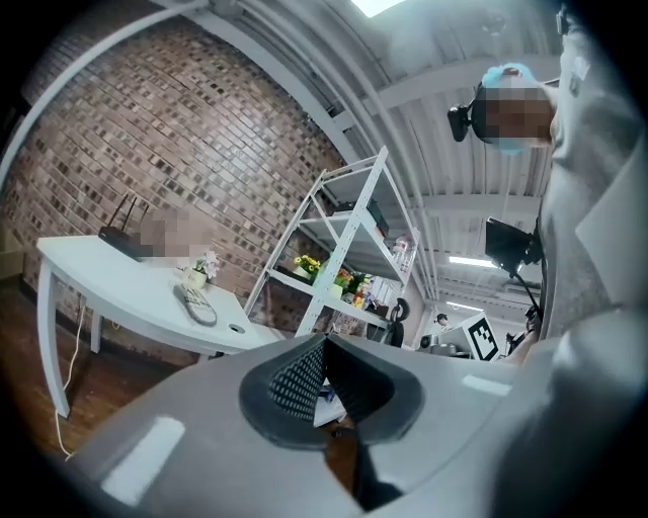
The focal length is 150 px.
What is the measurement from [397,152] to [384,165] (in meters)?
1.089

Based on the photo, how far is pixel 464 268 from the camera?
9.965 ft

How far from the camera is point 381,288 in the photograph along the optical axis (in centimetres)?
229.1

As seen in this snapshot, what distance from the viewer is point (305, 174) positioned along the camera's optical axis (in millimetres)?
1194

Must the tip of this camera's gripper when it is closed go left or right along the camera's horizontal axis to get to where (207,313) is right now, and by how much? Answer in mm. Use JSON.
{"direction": "left", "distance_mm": 402}

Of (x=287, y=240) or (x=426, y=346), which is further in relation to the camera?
(x=287, y=240)

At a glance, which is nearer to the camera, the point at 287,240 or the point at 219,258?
the point at 219,258

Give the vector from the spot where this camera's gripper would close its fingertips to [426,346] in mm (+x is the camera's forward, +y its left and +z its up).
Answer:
(62, -138, -72)

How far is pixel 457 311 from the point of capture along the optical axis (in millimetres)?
3991

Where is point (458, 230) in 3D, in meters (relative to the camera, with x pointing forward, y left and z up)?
(2.233, -2.465, 0.501)

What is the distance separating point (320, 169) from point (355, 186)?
41.8 centimetres

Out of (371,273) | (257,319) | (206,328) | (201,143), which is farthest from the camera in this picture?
(371,273)

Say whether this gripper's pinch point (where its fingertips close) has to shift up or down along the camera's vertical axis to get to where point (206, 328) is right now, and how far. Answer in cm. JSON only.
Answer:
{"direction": "down", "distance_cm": 16.7}

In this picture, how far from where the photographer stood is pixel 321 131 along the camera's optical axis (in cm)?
123.2

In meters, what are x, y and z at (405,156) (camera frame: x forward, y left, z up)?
(1.283, -0.842, 1.041)

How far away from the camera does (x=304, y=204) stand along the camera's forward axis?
3.795 ft

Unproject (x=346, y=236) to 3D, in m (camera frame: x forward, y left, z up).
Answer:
(0.667, -0.104, 0.095)

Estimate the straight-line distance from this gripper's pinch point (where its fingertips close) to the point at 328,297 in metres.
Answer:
0.524

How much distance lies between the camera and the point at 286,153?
1.054 metres

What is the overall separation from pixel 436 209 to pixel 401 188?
72.5 centimetres

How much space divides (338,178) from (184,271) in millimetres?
1189

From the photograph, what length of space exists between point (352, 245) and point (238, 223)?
802 mm

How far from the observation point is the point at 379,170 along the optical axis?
792 millimetres

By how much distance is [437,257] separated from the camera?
3.208m

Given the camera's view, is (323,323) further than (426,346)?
Yes

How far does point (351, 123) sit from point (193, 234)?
5.626 ft

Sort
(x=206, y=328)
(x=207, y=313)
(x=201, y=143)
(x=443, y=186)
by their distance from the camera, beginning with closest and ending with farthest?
(x=206, y=328) < (x=207, y=313) < (x=201, y=143) < (x=443, y=186)
